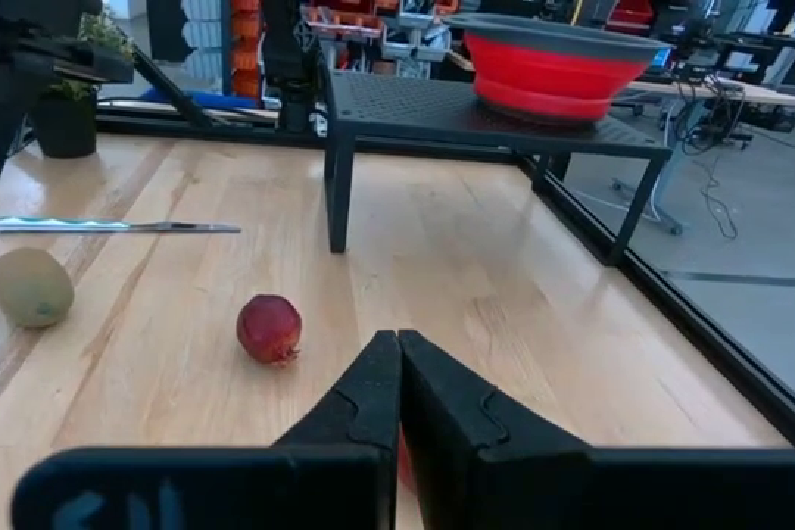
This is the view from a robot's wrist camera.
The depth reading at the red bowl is 41.9cm.
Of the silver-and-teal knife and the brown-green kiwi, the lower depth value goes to the brown-green kiwi.
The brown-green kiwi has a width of 6.3cm.
